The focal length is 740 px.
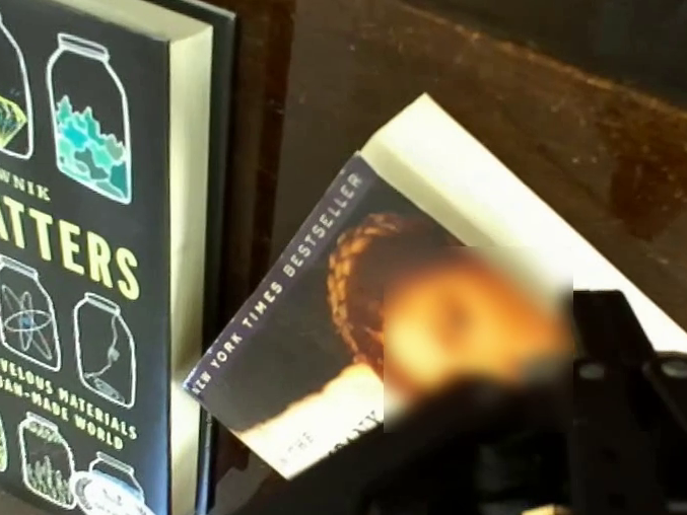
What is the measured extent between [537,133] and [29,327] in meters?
0.190

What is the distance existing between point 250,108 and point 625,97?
4.27 inches

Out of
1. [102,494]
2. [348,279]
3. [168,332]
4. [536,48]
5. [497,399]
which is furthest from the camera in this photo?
[102,494]

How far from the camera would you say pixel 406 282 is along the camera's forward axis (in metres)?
0.194

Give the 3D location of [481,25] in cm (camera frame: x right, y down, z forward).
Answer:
(3.5, -5.8, 18.3)

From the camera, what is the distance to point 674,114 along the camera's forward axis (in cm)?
16.7

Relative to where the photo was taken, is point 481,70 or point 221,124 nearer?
point 481,70

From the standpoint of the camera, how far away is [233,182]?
0.793ft

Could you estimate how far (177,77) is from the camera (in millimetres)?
199

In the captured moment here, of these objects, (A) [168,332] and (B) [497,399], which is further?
(A) [168,332]

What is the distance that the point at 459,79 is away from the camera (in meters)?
0.189

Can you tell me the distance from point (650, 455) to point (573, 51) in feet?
0.387

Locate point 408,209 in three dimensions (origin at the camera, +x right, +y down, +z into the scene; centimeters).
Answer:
(1.6, -1.2, 18.6)

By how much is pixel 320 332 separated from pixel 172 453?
99 millimetres

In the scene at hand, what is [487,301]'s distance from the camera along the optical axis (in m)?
0.184

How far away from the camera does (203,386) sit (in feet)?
0.819

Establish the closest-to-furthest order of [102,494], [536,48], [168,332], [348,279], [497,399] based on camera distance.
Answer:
[497,399]
[536,48]
[348,279]
[168,332]
[102,494]

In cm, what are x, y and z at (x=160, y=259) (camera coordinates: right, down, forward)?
(-5.2, 0.0, 22.9)

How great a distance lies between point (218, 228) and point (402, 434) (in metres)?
0.150

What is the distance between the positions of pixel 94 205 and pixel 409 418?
14.9 centimetres

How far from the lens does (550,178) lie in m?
0.189

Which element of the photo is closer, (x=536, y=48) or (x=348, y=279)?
(x=536, y=48)

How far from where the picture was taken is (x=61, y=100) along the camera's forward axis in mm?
217
